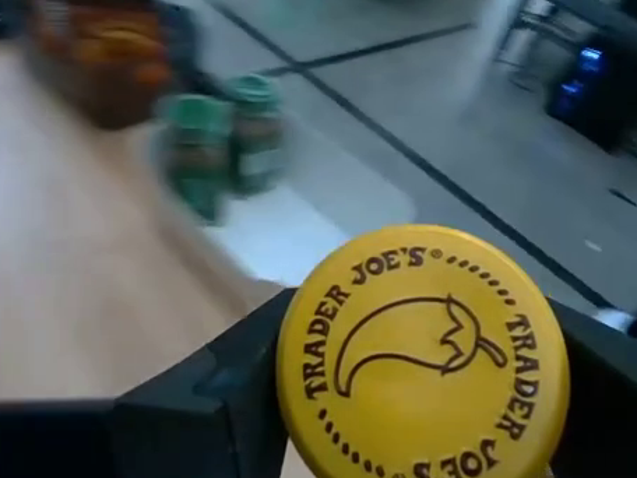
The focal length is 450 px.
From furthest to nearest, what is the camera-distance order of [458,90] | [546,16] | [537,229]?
1. [546,16]
2. [458,90]
3. [537,229]

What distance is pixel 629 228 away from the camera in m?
1.90

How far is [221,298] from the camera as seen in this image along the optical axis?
0.37 meters

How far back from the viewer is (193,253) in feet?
1.28

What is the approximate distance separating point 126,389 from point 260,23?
2.56 metres

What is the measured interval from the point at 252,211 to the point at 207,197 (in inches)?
2.44

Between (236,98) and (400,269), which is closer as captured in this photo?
(400,269)

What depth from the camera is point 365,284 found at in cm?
7.7

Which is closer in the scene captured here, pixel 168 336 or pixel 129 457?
pixel 129 457

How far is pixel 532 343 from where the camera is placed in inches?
2.74

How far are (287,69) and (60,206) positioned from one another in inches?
79.01

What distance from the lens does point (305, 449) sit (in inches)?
2.73

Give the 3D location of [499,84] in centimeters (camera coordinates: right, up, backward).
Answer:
(106.7, 91.0, -256.2)

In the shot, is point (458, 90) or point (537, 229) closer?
point (537, 229)

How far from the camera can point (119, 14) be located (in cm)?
41.4

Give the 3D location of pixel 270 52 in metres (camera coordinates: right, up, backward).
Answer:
(-0.241, 0.950, -2.316)

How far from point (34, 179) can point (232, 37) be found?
2180mm

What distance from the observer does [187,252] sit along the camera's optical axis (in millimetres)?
394

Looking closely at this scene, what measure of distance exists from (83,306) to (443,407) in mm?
340

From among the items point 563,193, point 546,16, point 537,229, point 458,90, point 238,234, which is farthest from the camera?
point 546,16

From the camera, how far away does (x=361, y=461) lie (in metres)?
0.07

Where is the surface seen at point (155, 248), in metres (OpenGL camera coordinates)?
(-0.135, -0.008, -0.392)

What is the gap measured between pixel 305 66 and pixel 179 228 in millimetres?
2107
